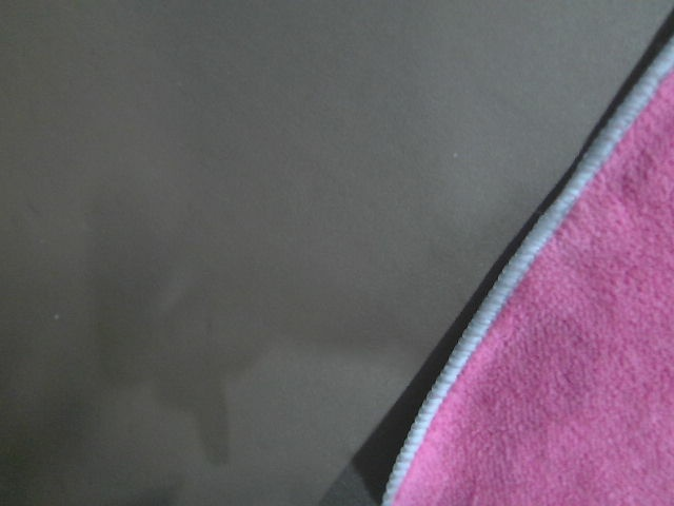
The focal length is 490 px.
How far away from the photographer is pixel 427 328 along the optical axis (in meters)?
0.16

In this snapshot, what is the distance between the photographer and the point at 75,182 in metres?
0.16

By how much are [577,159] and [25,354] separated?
19.5cm

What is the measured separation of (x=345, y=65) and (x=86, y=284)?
11.2 cm

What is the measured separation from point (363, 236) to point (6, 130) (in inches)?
4.84

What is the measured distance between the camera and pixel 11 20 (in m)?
0.16

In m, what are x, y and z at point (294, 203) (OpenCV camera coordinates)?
(-0.014, -0.017, 0.159)

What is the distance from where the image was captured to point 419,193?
157 millimetres

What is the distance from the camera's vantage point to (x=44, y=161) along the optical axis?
0.16m

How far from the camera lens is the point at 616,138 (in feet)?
0.49

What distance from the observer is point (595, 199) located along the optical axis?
151mm

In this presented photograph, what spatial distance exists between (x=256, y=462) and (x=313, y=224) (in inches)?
3.35

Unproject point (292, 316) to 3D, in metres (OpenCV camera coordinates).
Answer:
(-0.015, 0.020, 0.164)

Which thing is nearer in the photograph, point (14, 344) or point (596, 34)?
point (596, 34)

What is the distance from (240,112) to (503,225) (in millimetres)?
92

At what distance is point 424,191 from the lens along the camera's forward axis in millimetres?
157

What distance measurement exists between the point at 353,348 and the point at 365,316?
0.038 ft

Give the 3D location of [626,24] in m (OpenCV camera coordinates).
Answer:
(0.088, -0.070, 0.148)

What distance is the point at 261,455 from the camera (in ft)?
0.56
